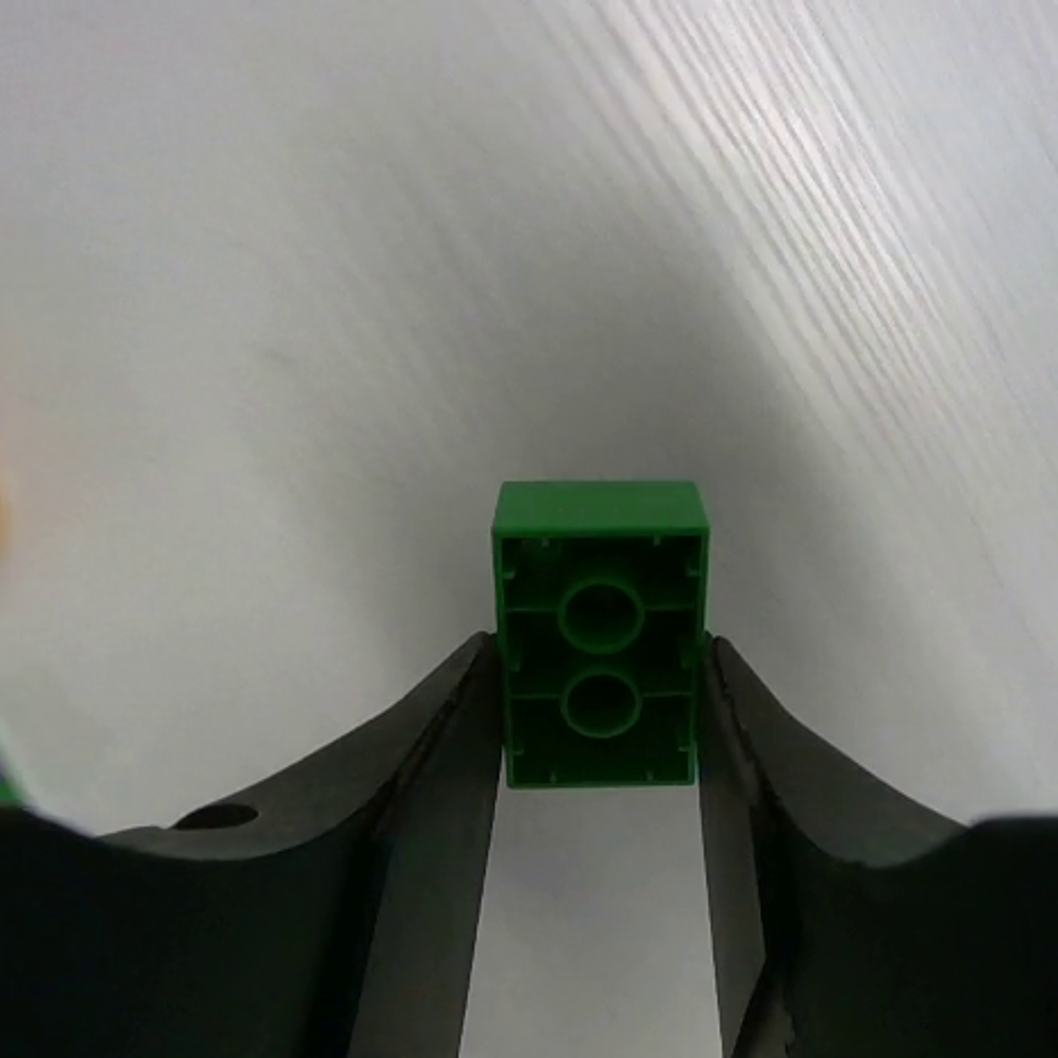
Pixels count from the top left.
the small green square plastic brick at [598, 557] grip opening:
1.2 in
length (the small green square plastic brick at [598, 557]):
2.0 in
